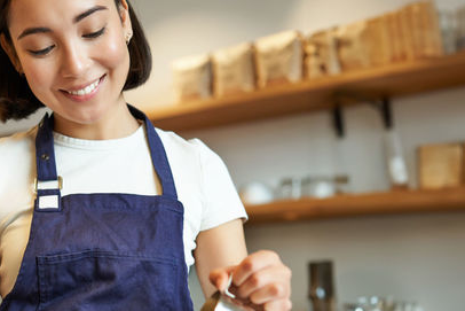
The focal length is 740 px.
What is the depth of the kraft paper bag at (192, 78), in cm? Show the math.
Endpoints: (192, 56), (192, 101)
Real size ≈ 19.2 cm
Apparent size = 101 - 56 = 45 px
Depth = focal length * real size / apparent size = 740 * 19.2 / 45 = 315.7 cm
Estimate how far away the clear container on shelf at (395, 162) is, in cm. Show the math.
Endpoints: (391, 128), (400, 189)
Real size ≈ 22.8 cm
Apparent size = sqrt((400 - 391)^2 + (189 - 128)^2) = 62 px
Depth = focal length * real size / apparent size = 740 * 22.8 / 62 = 272.1 cm
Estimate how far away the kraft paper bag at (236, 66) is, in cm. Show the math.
Endpoints: (233, 46), (233, 94)
Real size ≈ 19.7 cm
Apparent size = 94 - 46 = 48 px
Depth = focal length * real size / apparent size = 740 * 19.7 / 48 = 303.7 cm
